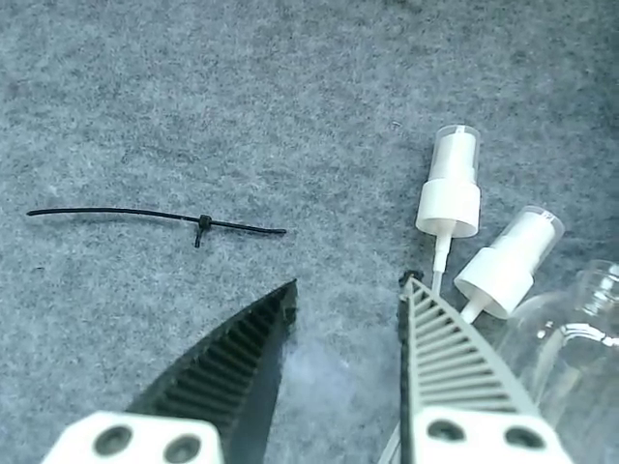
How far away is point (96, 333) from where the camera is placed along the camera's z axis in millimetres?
179

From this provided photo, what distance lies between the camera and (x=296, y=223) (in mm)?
183

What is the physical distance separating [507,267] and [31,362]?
18.9 centimetres

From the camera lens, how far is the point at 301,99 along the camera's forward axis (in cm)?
19.6

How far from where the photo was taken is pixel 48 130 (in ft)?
0.655

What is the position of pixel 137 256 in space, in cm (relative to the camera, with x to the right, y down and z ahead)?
(-7.2, 1.1, 18.5)

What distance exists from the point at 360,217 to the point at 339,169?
2.3cm

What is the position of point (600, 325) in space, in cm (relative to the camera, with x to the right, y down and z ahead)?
(9.7, 3.1, 14.6)

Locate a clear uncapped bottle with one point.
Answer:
(580, 330)

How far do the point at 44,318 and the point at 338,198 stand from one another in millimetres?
132

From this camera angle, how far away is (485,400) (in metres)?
0.084

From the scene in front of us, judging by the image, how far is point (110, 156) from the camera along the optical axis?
195 millimetres

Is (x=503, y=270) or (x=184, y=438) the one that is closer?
(x=184, y=438)

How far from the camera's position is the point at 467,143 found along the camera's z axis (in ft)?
0.560

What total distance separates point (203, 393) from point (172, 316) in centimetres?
9.5

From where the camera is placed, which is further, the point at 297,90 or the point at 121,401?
the point at 297,90

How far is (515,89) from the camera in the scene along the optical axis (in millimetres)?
190

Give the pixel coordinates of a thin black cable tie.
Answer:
[204,222]

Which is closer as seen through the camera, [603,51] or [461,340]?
[461,340]
